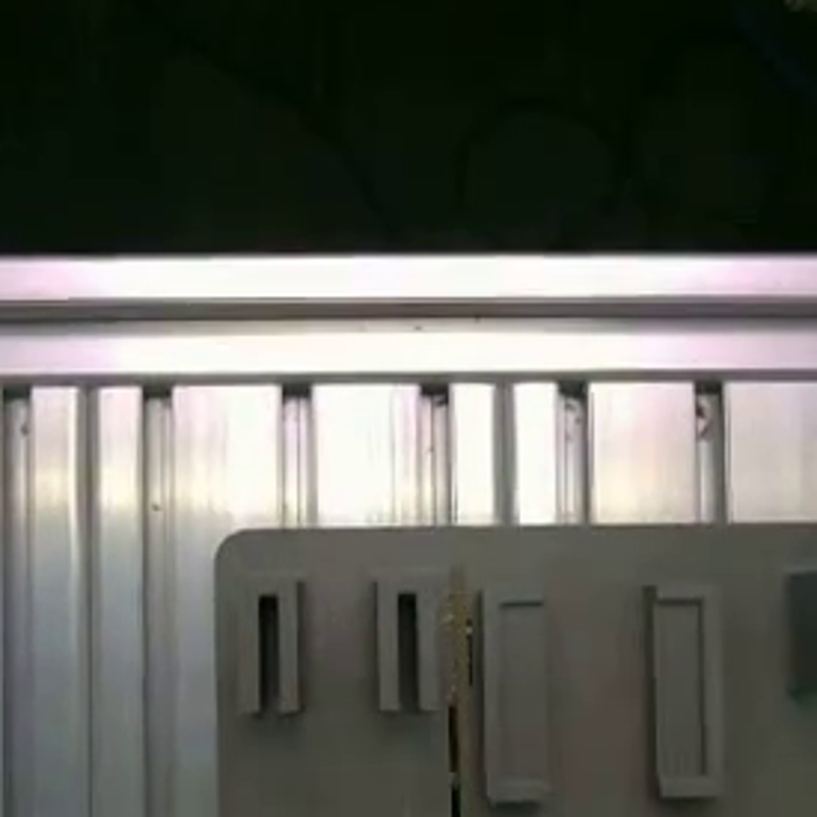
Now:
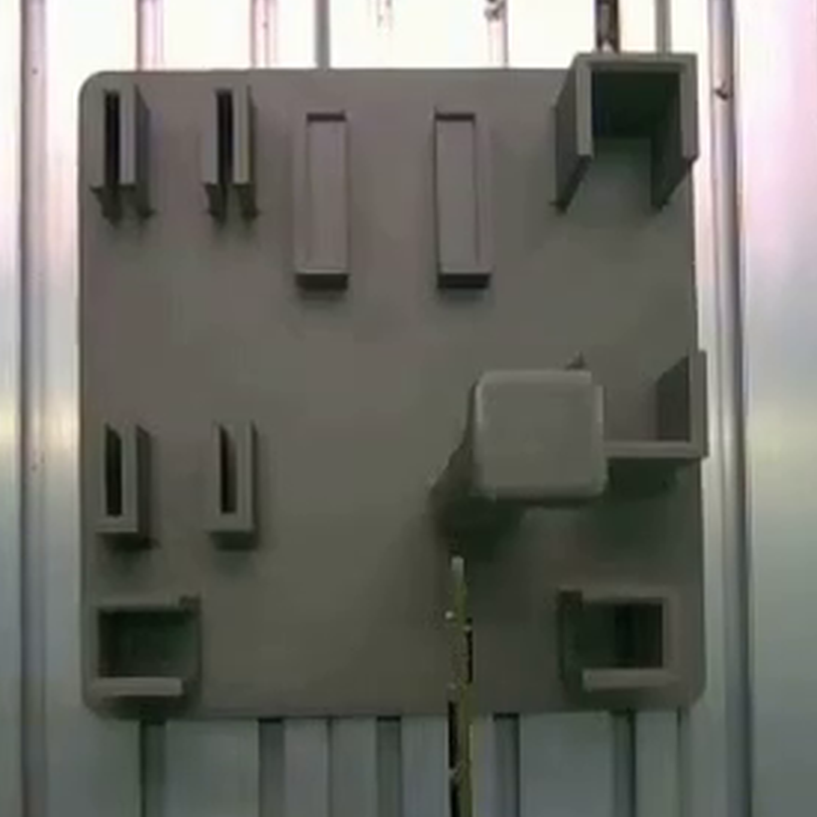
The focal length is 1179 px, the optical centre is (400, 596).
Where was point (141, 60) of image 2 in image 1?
[286, 506]
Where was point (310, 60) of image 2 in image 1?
[491, 503]
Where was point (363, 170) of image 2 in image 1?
[562, 656]
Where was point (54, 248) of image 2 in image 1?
[186, 738]
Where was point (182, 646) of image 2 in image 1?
out of view
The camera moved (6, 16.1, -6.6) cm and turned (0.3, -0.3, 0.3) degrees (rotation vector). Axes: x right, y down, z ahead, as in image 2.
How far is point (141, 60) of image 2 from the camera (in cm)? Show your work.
In image 1: (286, 506)
Lens distortion: small
Corrected for the turn = (286, 506) rotated by (-0.3, 0.3, -0.3) degrees = (292, 513)
Shift in y = 513 − 60 = 453 px
Pixels from centre = 513 − 596 = -83 px
Depth = (focal length × move down − pixels from centre × move ahead) ÷ shift = (1179 × 16.1 − (-83) × (-6.6)) ÷ 453 = (18981.9 − 547.8) ÷ 453 = 18434.1 ÷ 453 = 40.7 cm
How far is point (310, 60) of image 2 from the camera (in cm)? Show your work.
In image 1: (491, 503)
Lens distortion: small
Corrected for the turn = (491, 503) rotated by (-0.3, 0.3, -0.3) degrees = (497, 509)
Shift in y = 509 − 60 = 449 px
Pixels from centre = 509 − 596 = -87 px
Depth = (focal length × move down − pixels from centre × move ahead) ÷ shift = (1179 × 16.1 − (-87) × (-6.6)) ÷ 449 = (18981.9 − 574.2) ÷ 449 = 18407.7 ÷ 449 = 41.0 cm
